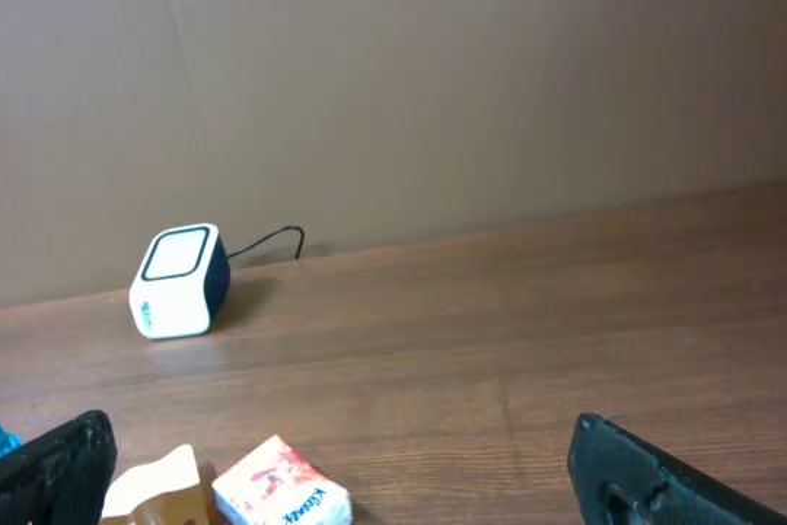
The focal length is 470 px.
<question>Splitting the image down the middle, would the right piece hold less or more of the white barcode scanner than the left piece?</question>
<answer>less</answer>
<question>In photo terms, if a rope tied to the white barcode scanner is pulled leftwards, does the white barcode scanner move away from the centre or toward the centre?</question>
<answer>away from the centre</answer>
